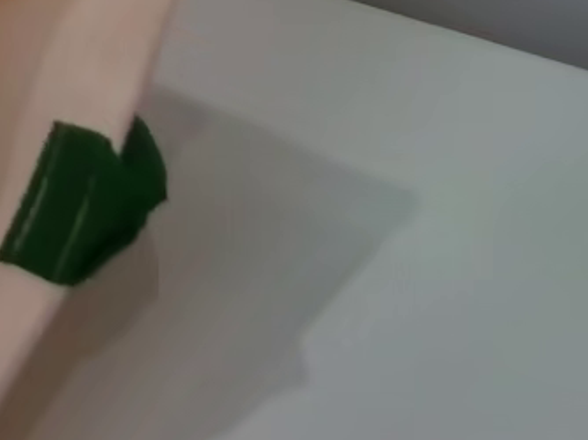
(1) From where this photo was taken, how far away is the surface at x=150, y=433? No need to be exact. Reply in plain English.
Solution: I'd estimate 31 centimeters.
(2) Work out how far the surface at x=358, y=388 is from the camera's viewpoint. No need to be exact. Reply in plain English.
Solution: Close to 29 centimeters.
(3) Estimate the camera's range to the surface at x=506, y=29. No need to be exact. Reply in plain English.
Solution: About 43 centimeters.
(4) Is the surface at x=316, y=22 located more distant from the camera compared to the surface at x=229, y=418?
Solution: yep
